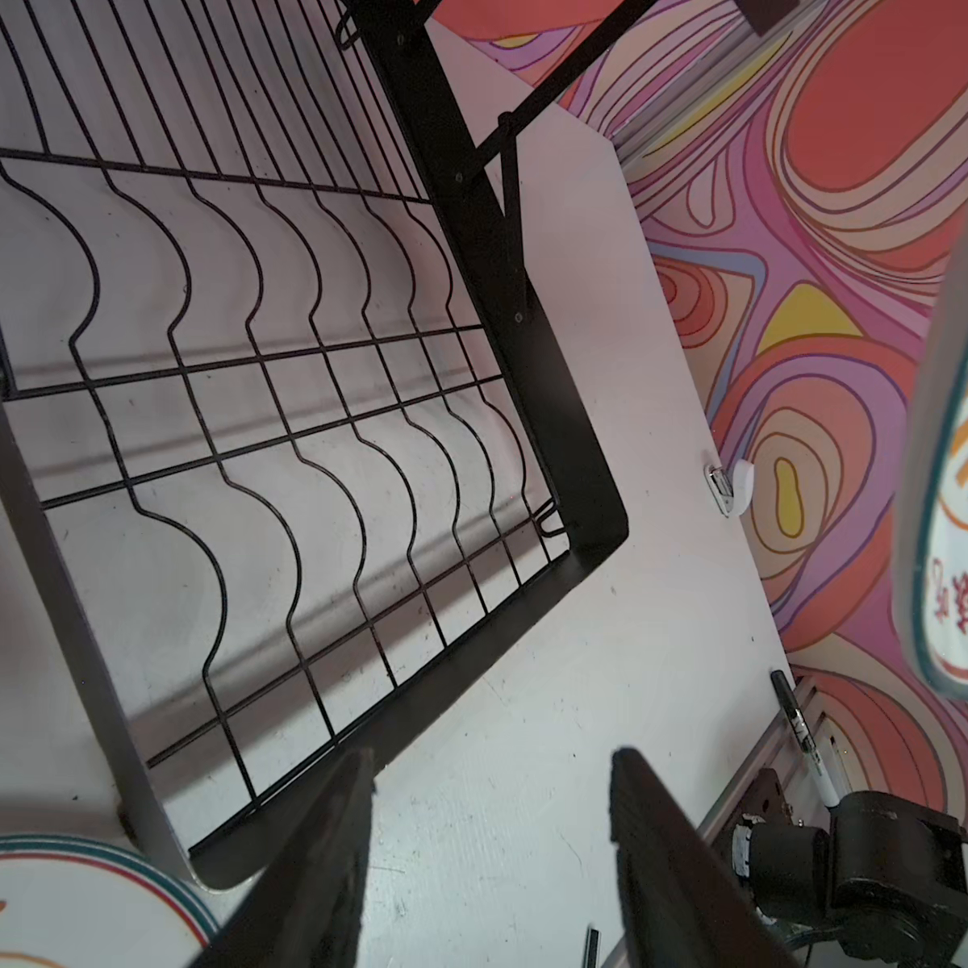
Query: In the direction the fingers point, how far is the dish rack near <280, 421> ahead of the jaws?
Result: 6.9 in
Query: Which way is the dish rack near <280, 421> from the fingertips, left or right, and how far?
Result: 3.8 in to the left
